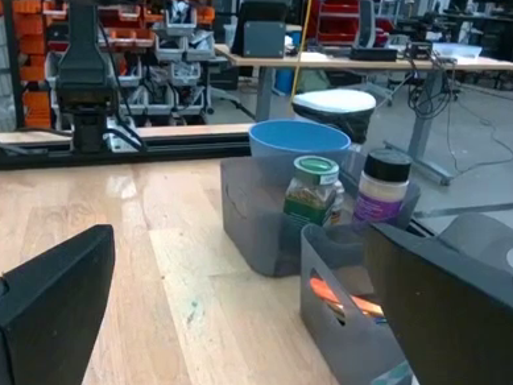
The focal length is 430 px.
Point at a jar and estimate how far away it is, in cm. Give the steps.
Position in the image: (385, 176)
Opposite edges: (359, 183), (407, 191)
Size in pixels = √((407 - 359)² + (191 - 183)²) = 49 px
Actual size ≈ 4.8 cm
Distance from the camera = focal length · actual size / size in pixels = 430 · 4.8 / 49 = 42.1 cm
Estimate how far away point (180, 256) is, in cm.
46.3
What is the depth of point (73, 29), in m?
0.620
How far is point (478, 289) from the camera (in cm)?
6.9
